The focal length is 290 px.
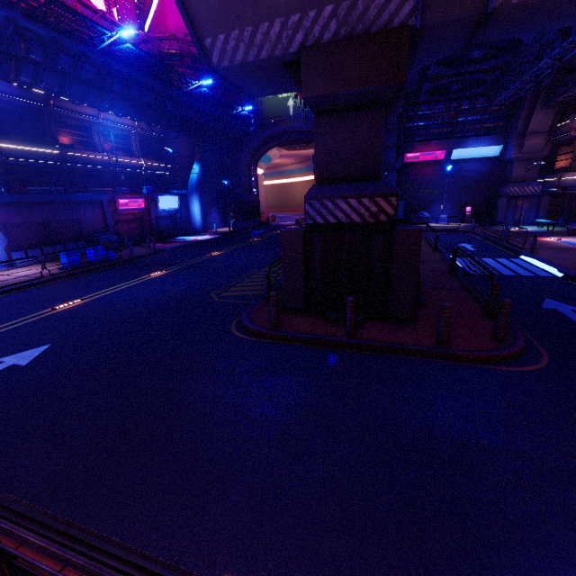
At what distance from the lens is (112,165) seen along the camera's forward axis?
103ft

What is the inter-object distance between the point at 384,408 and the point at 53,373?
765cm

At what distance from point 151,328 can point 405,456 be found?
7.95 m

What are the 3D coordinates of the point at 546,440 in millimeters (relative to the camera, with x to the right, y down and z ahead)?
(4075, 2402, 4535)

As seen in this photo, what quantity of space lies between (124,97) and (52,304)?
1763cm

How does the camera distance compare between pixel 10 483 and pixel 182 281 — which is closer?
pixel 10 483

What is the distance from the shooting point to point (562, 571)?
9.79 ft

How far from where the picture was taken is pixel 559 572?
9.77 feet

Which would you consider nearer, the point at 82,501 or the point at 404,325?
the point at 82,501

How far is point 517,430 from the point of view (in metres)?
4.75

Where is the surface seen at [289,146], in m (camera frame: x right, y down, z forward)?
(0.20, -21.01, 42.69)

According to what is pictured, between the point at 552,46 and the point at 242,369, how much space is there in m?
22.4

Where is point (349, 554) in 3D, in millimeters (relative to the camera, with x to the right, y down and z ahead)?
(687, 2972, 3207)

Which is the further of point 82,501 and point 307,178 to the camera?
point 307,178

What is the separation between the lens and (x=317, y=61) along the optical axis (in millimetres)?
7676

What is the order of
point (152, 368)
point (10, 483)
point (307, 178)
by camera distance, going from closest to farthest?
point (10, 483) < point (152, 368) < point (307, 178)

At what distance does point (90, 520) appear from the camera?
368 centimetres

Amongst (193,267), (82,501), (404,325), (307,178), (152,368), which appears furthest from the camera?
(307,178)

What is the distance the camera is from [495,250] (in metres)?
18.6

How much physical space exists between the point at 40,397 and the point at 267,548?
19.1 feet

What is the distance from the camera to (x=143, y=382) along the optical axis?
6496 millimetres

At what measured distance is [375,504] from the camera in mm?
3715

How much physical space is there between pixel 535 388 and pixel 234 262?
15808mm
